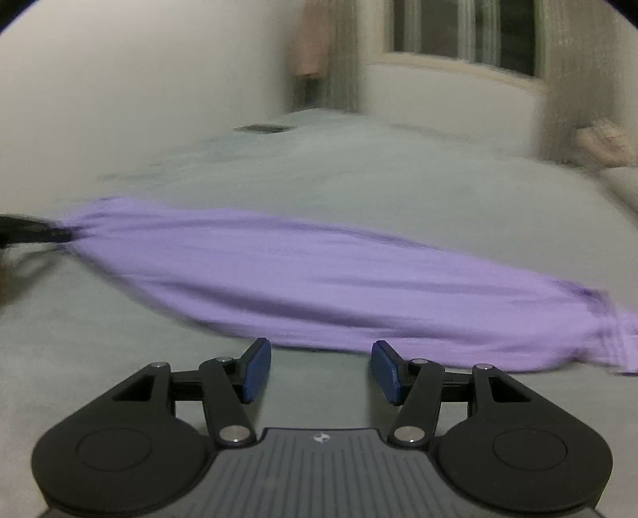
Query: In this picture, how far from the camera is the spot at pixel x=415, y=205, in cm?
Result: Maybe 38.1 cm.
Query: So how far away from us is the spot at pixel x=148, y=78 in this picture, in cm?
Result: About 101.7 cm.
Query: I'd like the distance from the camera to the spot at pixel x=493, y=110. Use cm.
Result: 175.1 cm.
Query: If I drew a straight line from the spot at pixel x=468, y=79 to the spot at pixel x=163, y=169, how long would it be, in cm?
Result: It comes to 228.3 cm.
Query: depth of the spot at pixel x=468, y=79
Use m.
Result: Close to 1.713 m.
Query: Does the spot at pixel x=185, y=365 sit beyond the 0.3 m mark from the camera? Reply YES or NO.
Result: NO.
